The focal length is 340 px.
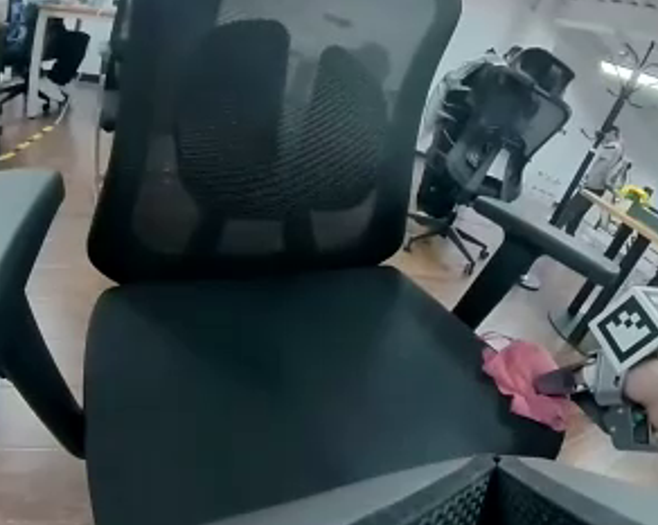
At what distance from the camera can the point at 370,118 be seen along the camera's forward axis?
1.642 feet

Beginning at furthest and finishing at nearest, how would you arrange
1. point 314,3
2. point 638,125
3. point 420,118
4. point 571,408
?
point 638,125 > point 420,118 > point 314,3 > point 571,408

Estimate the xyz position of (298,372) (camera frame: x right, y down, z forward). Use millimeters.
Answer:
(-37, 117, 375)

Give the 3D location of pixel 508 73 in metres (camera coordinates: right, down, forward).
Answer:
(0.660, -0.819, 1.200)

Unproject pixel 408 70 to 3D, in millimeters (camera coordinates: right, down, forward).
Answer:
(102, -300, 499)

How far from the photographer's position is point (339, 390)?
358mm

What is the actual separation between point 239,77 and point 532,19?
192.18 inches

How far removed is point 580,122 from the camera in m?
3.39

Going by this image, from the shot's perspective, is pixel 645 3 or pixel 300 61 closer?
pixel 300 61

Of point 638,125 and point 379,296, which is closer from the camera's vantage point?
point 379,296

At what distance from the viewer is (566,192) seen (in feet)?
5.24

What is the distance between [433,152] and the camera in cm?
166.5

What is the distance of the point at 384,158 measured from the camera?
1.733 ft

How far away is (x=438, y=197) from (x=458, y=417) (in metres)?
1.65

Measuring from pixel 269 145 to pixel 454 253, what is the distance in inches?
66.92

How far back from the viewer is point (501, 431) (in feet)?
1.04

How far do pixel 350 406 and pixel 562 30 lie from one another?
5.11 metres

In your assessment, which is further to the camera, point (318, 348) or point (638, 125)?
point (638, 125)

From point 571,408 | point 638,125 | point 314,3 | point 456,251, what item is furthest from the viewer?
point 638,125

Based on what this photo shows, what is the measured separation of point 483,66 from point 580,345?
145.7cm

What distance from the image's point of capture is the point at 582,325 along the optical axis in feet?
4.39

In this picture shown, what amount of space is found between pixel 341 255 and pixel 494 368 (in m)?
0.31

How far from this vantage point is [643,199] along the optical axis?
120.1cm
